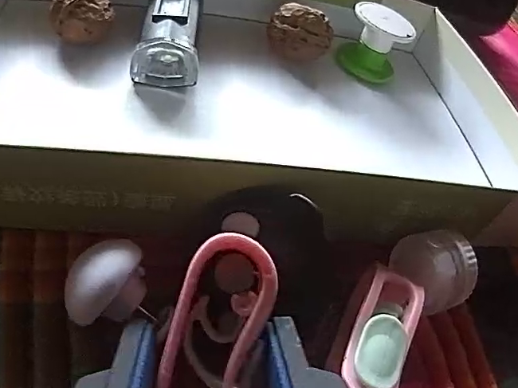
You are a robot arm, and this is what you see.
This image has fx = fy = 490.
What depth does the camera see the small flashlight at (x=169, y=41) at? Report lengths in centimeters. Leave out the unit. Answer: 18.3
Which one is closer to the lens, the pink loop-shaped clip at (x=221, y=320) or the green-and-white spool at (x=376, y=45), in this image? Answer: pink loop-shaped clip
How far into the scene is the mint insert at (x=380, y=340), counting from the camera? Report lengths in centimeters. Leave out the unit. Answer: 12.1
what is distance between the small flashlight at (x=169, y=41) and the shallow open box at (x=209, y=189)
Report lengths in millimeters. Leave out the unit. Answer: 78
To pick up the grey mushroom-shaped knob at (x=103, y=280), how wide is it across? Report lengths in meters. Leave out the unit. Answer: 0.022
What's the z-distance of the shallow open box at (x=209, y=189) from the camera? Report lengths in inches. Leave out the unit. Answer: 5.3
